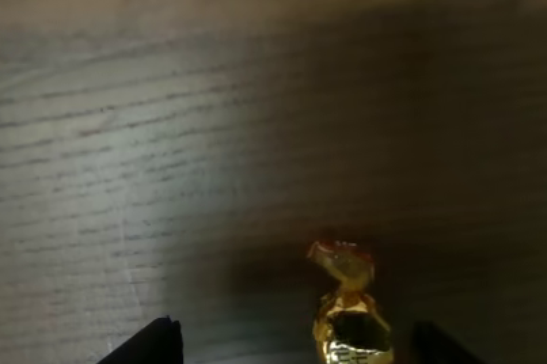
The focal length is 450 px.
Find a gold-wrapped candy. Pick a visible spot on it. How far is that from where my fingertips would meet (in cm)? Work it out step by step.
Where the fingertips would meet: at (301, 323), depth ≈ 9.9 cm
Gold-wrapped candy: at (352, 330), depth ≈ 11.3 cm
Forward = object depth − fingertip depth = 11.3 − 9.9 = 1.4 cm
Right of the fingertips ≈ 1.3 cm
Down from the fingertips ≈ 0.6 cm
Total distance = √(forward² + right² + down²) = √(1.4² + 1.3² + 0.6²) = 2.0 cm
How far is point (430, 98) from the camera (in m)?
0.123
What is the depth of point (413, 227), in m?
0.128
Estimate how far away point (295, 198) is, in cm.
12.4
